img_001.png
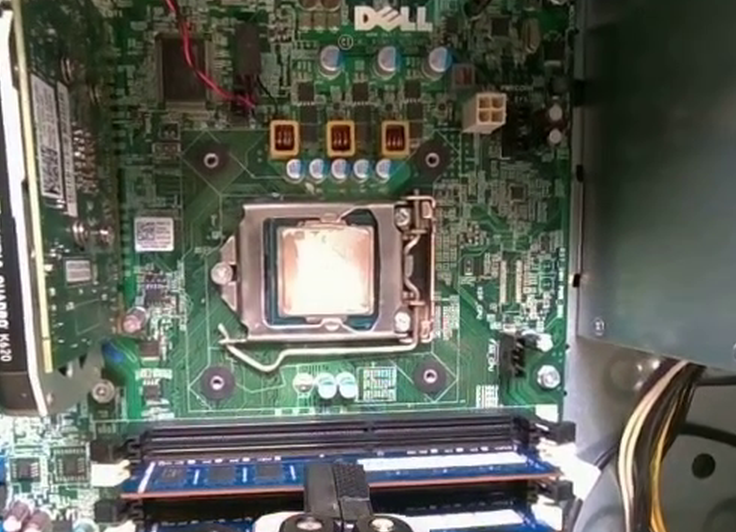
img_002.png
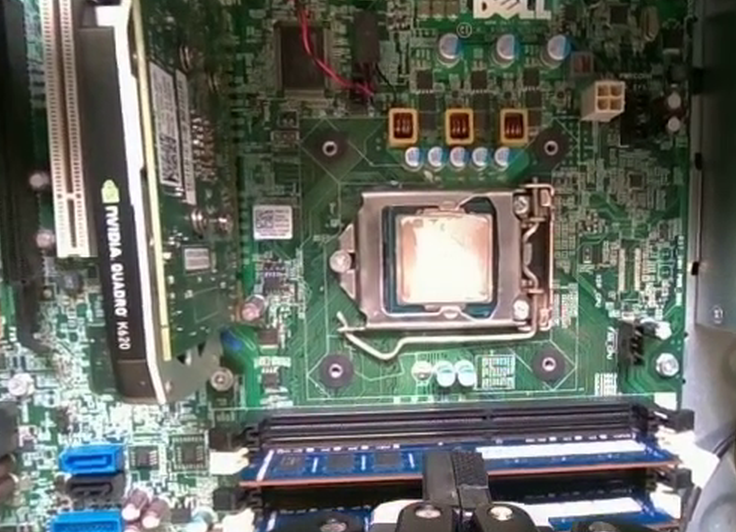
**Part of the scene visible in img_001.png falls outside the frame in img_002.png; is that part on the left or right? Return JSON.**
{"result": "right"}

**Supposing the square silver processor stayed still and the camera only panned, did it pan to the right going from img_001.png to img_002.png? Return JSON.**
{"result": "no"}

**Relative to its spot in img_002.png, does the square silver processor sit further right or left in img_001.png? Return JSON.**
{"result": "left"}

